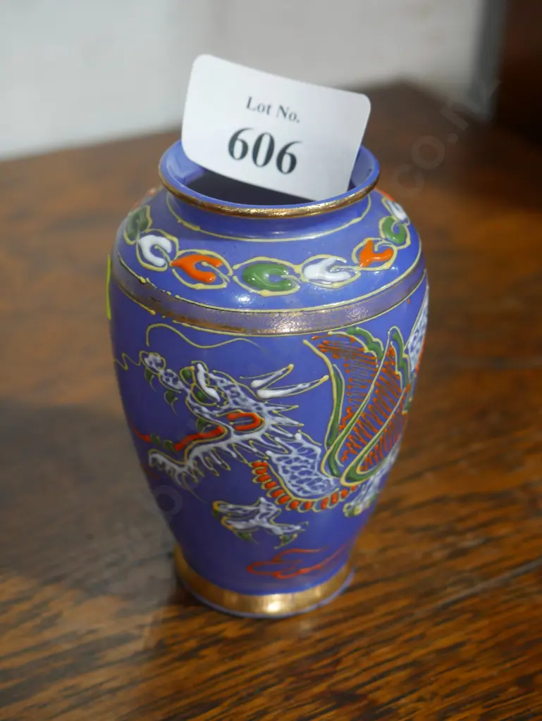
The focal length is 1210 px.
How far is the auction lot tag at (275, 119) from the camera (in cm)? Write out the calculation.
Edge pixels: (183, 109), (357, 154)
Actual span ≈ 4.6 cm
Span in pixels = sqrt((357 - 183)^2 + (154 - 109)^2) = 180 px
Depth = focal length * actual span / span in pixels = 1210 * 4.6 / 180 = 30.9 cm
